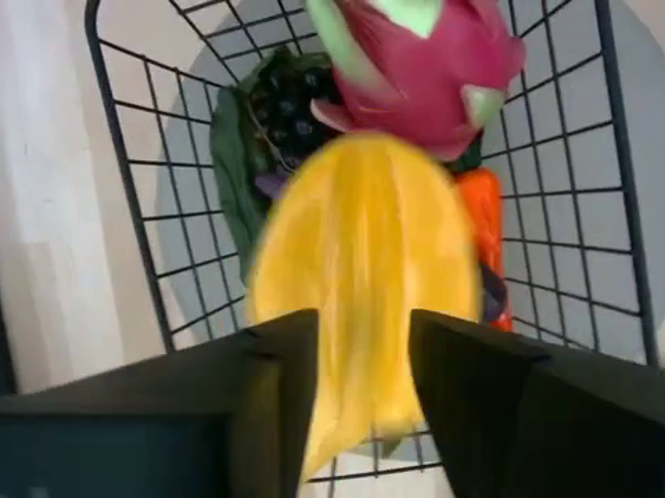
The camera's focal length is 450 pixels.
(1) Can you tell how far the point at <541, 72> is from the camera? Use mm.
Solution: 282 mm
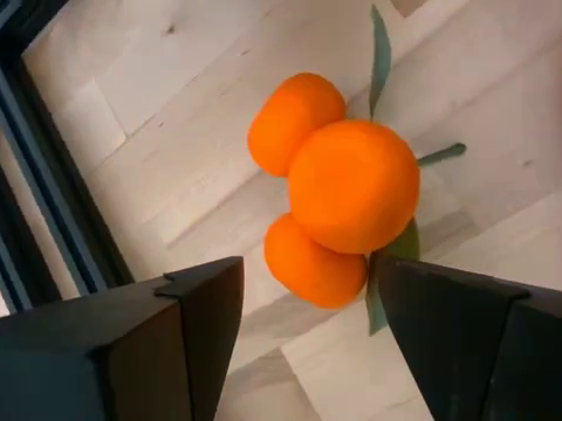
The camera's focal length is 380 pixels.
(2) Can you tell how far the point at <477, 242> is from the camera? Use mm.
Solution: 150 mm
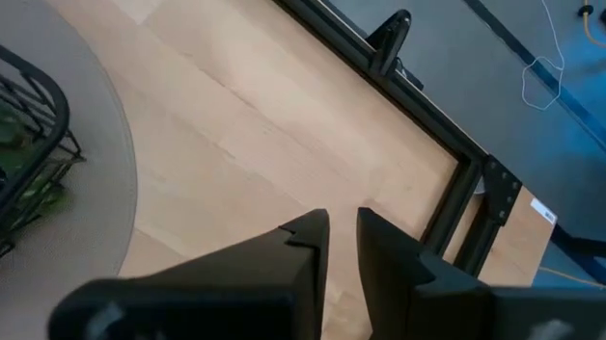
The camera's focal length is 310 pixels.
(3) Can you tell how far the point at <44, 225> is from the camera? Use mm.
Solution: 236 mm
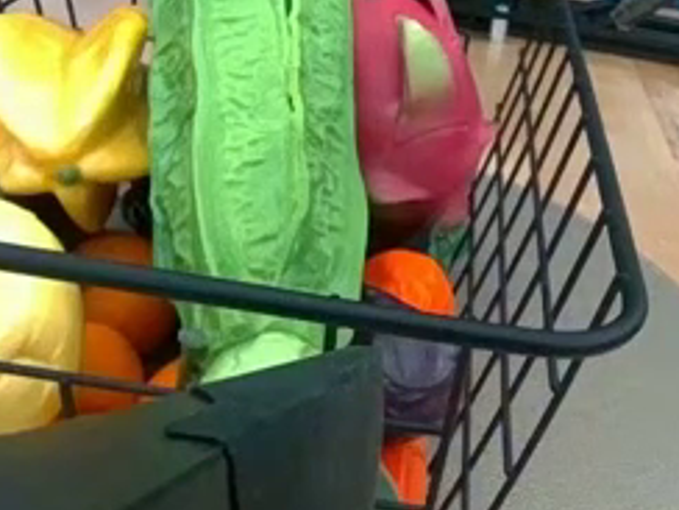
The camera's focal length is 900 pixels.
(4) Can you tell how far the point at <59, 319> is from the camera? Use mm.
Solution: 265 mm
